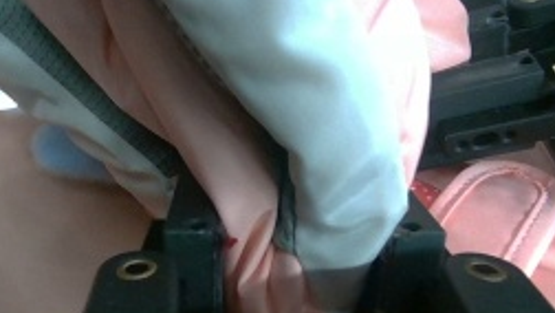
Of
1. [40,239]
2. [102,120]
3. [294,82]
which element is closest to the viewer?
[294,82]

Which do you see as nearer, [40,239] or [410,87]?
[410,87]

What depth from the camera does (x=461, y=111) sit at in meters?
0.118

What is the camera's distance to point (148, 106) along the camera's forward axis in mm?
82

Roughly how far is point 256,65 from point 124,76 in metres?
0.029

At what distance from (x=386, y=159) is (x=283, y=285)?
0.028m

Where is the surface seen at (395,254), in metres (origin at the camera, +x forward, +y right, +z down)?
(0.078, 0.019, 0.016)

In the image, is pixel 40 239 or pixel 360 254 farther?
pixel 40 239

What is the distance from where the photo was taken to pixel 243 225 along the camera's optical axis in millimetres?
80

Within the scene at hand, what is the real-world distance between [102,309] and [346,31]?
0.050 metres

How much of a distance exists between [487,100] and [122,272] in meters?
0.091

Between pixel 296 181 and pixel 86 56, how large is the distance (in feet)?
0.135

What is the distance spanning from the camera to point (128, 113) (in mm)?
85

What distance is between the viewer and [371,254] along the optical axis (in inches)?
3.15

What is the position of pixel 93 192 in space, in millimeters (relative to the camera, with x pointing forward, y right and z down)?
(158, -63, 12)

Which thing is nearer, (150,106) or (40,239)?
(150,106)

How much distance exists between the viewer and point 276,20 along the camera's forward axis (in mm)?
61

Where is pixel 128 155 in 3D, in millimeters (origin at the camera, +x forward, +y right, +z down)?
(91, -29, 0)

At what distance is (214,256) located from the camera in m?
0.077

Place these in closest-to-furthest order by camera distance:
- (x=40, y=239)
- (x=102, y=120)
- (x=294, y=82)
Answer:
(x=294, y=82) → (x=102, y=120) → (x=40, y=239)

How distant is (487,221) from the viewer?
0.103m

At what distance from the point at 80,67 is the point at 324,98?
0.046m

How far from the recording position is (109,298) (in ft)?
0.208
